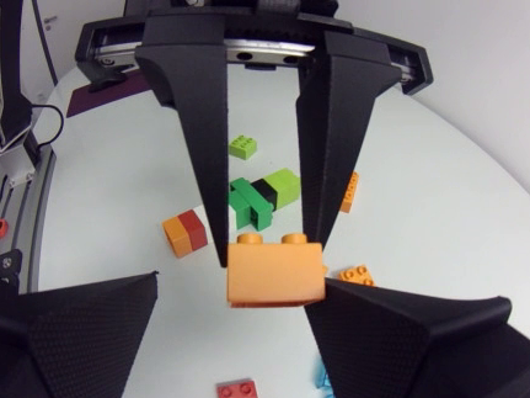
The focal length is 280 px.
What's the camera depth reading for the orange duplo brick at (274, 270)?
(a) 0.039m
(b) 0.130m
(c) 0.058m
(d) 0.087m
d
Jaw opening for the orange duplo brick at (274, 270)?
0.020m
